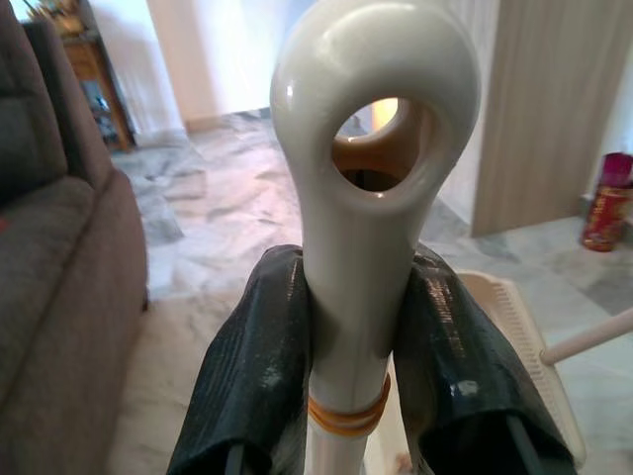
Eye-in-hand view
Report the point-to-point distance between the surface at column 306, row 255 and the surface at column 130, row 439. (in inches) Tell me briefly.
40.9 inches or so.
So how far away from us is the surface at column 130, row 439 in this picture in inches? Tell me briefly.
Approximately 35.6 inches.
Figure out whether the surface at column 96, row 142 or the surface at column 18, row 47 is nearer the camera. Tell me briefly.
Should be the surface at column 18, row 47.
